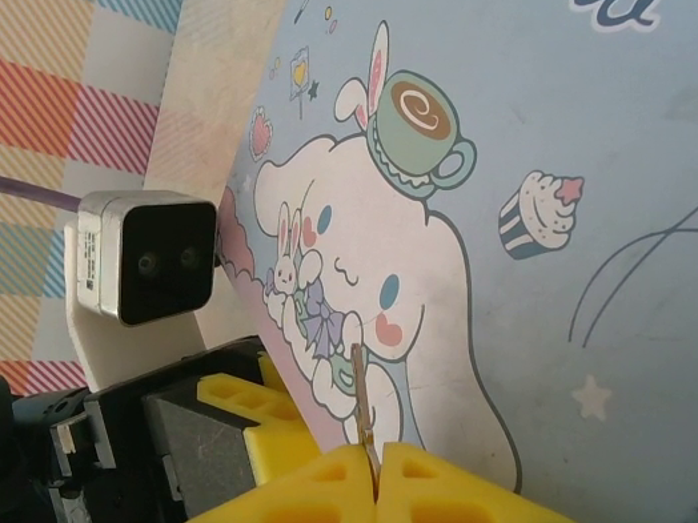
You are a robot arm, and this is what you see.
Where along the depth axis is point (172,367), counting from the camera?
Answer: Roughly 18.6 centimetres
Do you think point (108,286) or point (482,19) is closer to the camera?
Answer: Point (482,19)
What's the range from the camera to point (89,296)?
Answer: Roughly 17.6 centimetres
Depth of point (437,95) from the viewer?
Answer: Roughly 11.3 centimetres
What is the Euclidean distance between point (89,296) and point (461,119)?
Answer: Roughly 13.5 centimetres
If I'm looking through this camera, how far away is point (461,119)?
Answer: Roughly 10.7 centimetres
What's the distance to point (681,457) from the camera position?
Answer: Roughly 6.7 centimetres
